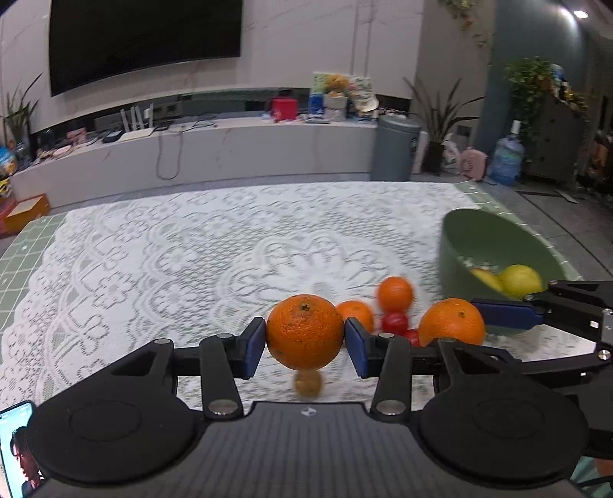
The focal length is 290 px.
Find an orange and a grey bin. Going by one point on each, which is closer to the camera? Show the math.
Orange: pixel (305, 327), depth ~ 13.5 cm
Grey bin: pixel (397, 139), depth ~ 140.3 cm
Depths: 13.5 < 140.3
Closer to the camera: orange
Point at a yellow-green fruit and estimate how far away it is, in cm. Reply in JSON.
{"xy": [520, 280], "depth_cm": 28.7}
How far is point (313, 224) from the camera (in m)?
0.45
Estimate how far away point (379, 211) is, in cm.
49.8
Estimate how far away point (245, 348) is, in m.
0.11
